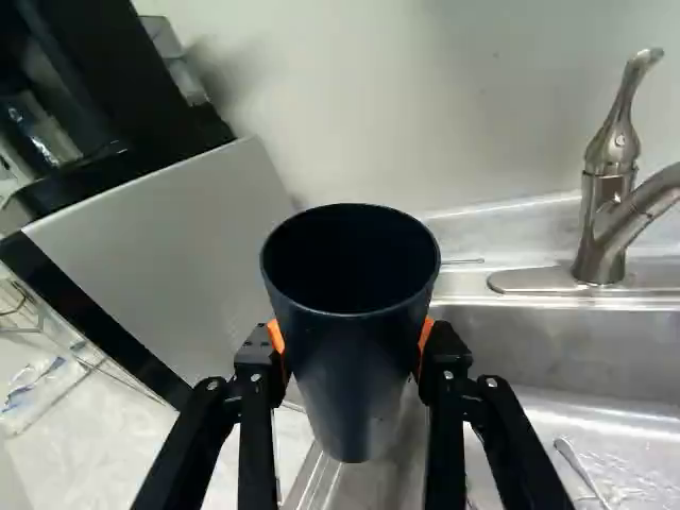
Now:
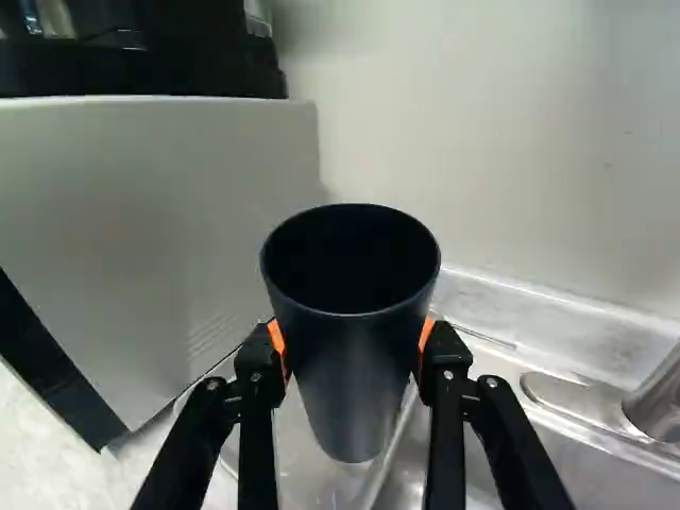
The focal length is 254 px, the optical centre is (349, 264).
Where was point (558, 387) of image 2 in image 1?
[518, 275]
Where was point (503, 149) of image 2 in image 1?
[405, 111]
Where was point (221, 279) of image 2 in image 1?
[235, 284]
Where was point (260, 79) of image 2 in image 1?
[211, 135]
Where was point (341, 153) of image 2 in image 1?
[294, 162]
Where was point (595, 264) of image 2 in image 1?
[513, 168]
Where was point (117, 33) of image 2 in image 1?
[110, 145]
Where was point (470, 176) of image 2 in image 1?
[392, 141]
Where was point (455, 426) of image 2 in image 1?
on the gripper
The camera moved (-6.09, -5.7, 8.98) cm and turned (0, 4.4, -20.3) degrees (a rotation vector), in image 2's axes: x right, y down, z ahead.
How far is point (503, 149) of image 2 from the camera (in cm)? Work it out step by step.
In image 1: (405, 111)
Lens distortion: small
Without the rotation = (405, 111) rotated by (0, -4.4, 20.3) degrees = (433, 139)
Parallax in x = 433 - 503 = -70 px
Pixels from centre = 433 - 349 = 84 px
Depth = (focal length * move right - pixels from centre * move ahead) / parallax = (254 * (-6.09) - 84 * 8.98) / (-70) = (-1546.86 - 754.32) / (-70) = -2301.18 / (-70) = 32.9 cm
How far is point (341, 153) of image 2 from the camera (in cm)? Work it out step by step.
In image 1: (294, 162)
Lens distortion: small
Without the rotation = (294, 162) rotated by (0, -4.4, 20.3) degrees = (313, 144)
Parallax in x = 313 - 341 = -28 px
Pixels from centre = 313 - 349 = -36 px
Depth = (focal length * move right - pixels from centre * move ahead) / parallax = (254 * (-6.09) - (-36) * 8.98) / (-28) = (-1546.86 - (-323.28)) / (-28) = -1223.58 / (-28) = 43.7 cm
